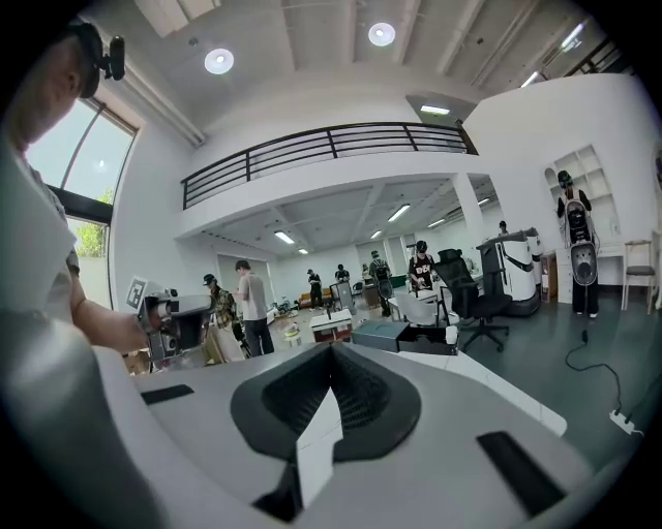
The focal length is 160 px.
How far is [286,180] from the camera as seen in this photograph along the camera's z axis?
214.6cm

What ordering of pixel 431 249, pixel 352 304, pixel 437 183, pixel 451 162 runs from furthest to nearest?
pixel 431 249
pixel 352 304
pixel 437 183
pixel 451 162

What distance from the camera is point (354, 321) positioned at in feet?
13.58

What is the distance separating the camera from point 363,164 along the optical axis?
2.12 metres

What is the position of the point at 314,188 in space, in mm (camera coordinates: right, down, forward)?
(-248, -1133, 2148)

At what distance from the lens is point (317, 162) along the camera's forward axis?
2.13 meters

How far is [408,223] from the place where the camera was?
18.375 ft

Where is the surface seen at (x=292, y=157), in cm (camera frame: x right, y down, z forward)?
(-69.1, -188.9, 236.7)

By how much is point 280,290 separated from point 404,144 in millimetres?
6194

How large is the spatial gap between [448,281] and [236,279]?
4774 mm

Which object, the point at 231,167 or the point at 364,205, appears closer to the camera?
the point at 231,167

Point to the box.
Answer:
(425, 340)

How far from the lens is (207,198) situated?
216.9 centimetres

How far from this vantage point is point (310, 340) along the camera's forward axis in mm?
3298

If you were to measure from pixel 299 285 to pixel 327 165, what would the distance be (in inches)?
190.20

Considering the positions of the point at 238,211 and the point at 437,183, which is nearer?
the point at 238,211

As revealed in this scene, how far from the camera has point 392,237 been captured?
591.5 cm

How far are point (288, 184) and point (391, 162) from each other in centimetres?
164.5
